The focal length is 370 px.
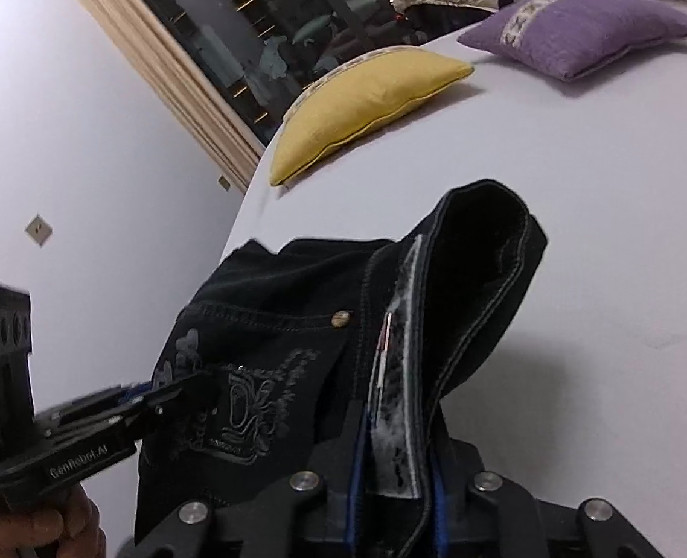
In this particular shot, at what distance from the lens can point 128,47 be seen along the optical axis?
4.804 ft

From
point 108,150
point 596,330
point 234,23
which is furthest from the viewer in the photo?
point 234,23

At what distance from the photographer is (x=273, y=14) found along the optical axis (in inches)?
103.80

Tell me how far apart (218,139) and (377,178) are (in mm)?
1733

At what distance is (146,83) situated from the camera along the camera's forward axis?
159.4cm

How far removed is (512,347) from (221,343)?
0.202m

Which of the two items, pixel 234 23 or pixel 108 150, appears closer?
pixel 108 150

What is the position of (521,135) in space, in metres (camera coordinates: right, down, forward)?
(0.214, -0.184, 0.396)

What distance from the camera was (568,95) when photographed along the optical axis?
0.405 m

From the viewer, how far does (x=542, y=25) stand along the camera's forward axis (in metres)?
0.429

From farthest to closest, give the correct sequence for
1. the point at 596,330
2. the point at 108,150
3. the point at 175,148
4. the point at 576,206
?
1. the point at 175,148
2. the point at 108,150
3. the point at 576,206
4. the point at 596,330

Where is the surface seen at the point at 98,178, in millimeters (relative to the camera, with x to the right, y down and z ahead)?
(-966, -406, 1178)

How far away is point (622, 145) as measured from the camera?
0.957 feet

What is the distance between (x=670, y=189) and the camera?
8.91 inches

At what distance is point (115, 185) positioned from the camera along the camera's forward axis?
1.254m

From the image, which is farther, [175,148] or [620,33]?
[175,148]

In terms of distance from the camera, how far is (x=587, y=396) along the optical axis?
0.181 meters

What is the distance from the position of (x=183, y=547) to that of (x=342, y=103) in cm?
65.5

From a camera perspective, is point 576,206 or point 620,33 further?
point 620,33

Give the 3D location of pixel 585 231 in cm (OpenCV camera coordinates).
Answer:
(19.7, -4.4, 25.8)

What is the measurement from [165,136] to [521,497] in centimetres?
199.4

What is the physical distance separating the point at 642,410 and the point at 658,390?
1.7 cm

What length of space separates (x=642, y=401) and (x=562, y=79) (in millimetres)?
467
